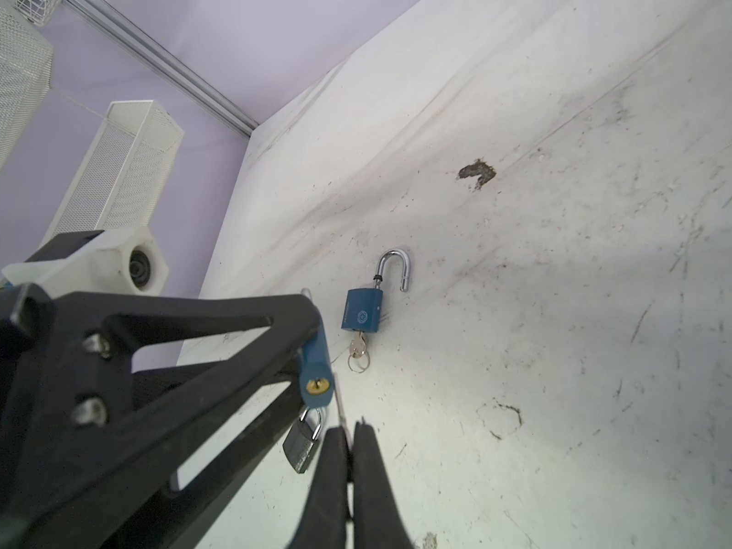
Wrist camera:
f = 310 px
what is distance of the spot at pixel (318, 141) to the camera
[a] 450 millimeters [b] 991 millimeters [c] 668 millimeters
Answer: a
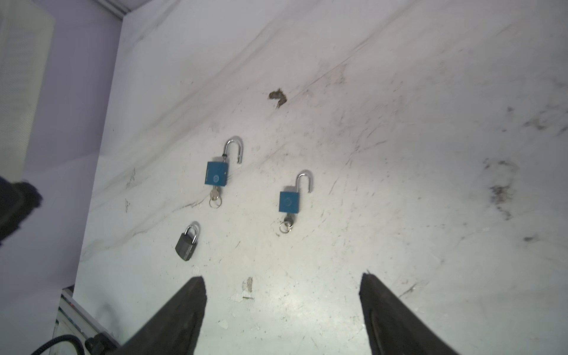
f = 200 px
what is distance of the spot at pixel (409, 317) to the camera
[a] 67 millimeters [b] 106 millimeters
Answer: a
